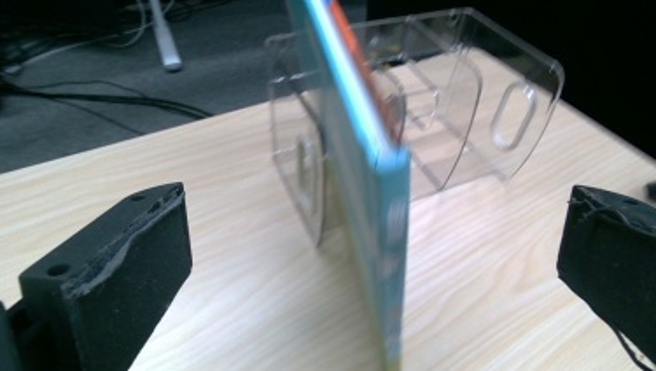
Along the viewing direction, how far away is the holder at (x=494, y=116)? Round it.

Around 17 in

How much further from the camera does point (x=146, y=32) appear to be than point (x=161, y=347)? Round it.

Around 62 in

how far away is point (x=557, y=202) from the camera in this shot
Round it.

Around 17 in

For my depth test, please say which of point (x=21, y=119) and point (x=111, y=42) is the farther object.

Point (x=111, y=42)

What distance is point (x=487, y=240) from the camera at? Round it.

Around 15 in

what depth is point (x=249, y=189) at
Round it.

Around 16 in

